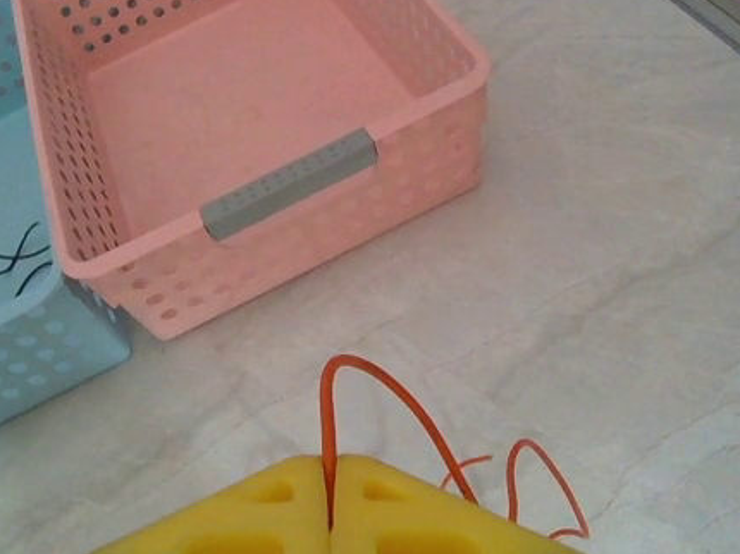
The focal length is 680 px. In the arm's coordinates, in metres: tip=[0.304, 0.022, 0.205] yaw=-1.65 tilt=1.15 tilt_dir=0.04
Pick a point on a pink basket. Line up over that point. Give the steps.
Pink basket: at (243, 83)
Going straight down, the gripper lands: below the image
Gap right in the image ≈ -0.105 m
Gap up in the image ≈ 0.342 m
Image right, in the arm's axes = (cos(yaw), sin(yaw)) = (cos(-1.65), sin(-1.65)) = (-0.079, -0.997)
Image up, in the arm's axes = (-sin(yaw), cos(yaw)) = (0.997, -0.079)
Move = gap right × image right + gap up × image up = -0.105 × (-0.079, -0.997) + 0.342 × (0.997, -0.079) = (0.349, 0.078) m
Goal = tip + move = (0.304, 0.022) + (0.349, 0.078) = (0.653, 0.100) m
Distance to move = √(0.349² + 0.078²) = 0.358 m
Lined up to begin with (within 0.02 m)? 0.358 ≥ 0.02, so no
